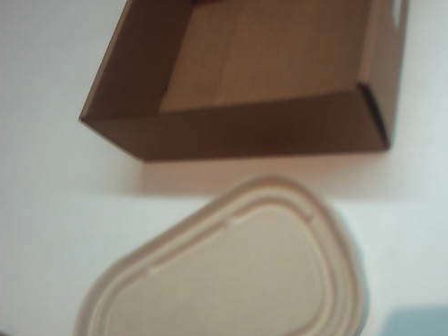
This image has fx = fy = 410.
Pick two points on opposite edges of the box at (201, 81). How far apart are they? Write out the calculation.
Actual span ~ 21.2 cm
Opposite edges: (94, 81), (399, 81)
Apparent span = 399 - 94 = 305 px
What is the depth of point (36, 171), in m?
0.41
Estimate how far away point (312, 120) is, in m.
0.23
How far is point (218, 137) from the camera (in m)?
0.27
